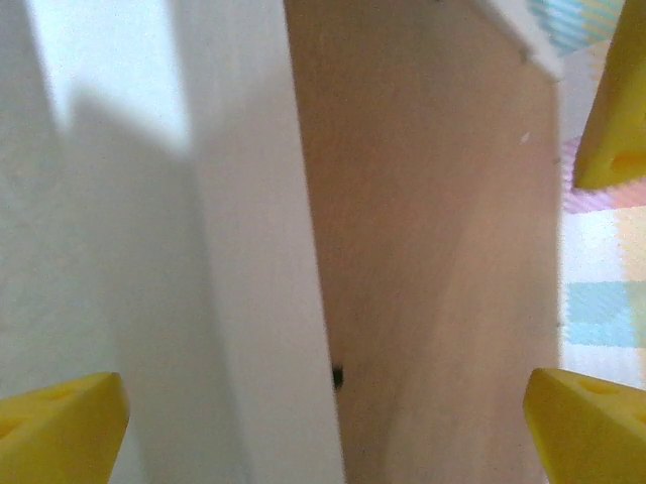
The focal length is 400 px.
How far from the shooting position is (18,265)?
117mm

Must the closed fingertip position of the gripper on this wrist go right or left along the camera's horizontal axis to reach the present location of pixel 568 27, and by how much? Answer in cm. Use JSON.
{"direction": "right", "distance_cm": 25.7}

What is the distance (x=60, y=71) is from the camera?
12.6cm

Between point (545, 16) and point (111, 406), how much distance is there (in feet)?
1.69

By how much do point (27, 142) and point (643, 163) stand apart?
15.7 centimetres

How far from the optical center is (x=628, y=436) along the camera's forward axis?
0.06 meters

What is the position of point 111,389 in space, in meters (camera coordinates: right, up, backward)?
(-0.046, -0.033, -0.088)

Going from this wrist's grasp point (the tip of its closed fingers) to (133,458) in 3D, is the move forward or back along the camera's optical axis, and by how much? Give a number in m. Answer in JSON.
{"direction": "forward", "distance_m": 0.041}

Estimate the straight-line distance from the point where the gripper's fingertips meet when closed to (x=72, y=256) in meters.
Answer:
0.09

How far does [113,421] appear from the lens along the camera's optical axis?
0.290 feet

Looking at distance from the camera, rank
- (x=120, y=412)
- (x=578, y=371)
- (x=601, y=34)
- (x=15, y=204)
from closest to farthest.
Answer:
1. (x=120, y=412)
2. (x=15, y=204)
3. (x=601, y=34)
4. (x=578, y=371)

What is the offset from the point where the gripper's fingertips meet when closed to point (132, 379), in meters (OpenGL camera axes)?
(-0.066, -0.012, -0.043)

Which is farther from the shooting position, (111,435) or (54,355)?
(54,355)

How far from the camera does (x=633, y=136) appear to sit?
0.210 feet

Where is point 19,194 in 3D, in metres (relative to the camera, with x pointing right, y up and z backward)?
(-0.090, 0.015, -0.119)

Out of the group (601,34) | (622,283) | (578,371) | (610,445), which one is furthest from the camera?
(578,371)

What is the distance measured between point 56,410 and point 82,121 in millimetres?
94

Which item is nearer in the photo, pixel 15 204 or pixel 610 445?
pixel 610 445

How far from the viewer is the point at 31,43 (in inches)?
4.89

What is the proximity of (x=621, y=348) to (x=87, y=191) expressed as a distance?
23.00 inches

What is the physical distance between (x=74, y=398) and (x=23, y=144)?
0.282 feet

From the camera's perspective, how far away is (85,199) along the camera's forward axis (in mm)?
131

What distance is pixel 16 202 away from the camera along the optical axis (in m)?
0.12

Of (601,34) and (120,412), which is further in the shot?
(601,34)

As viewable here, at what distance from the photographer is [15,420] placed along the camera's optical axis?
0.233 ft

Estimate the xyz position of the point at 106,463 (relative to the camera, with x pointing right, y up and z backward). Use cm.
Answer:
(-4.6, -4.8, -8.6)

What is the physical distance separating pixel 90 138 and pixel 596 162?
5.45 inches
